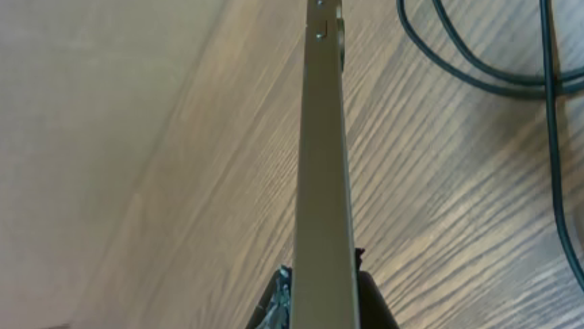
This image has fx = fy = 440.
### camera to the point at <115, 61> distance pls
54.7 centimeters

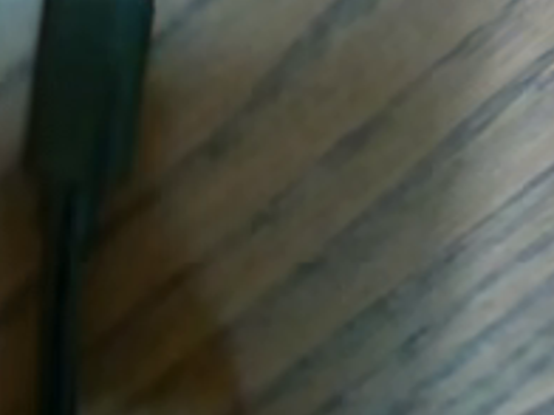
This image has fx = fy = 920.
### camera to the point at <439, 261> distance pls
11.4 centimeters

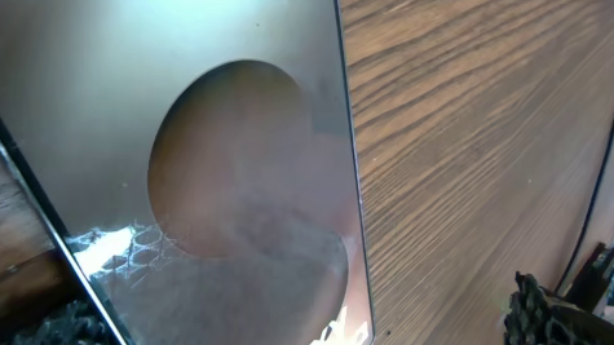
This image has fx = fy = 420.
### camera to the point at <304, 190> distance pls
11.8 centimeters

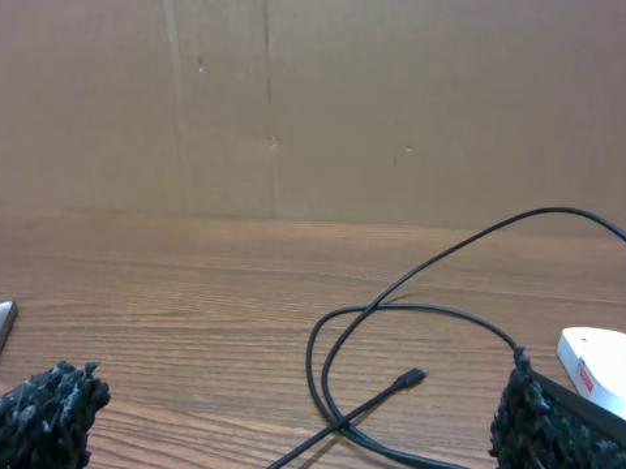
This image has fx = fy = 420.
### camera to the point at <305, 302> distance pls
45.2 centimeters

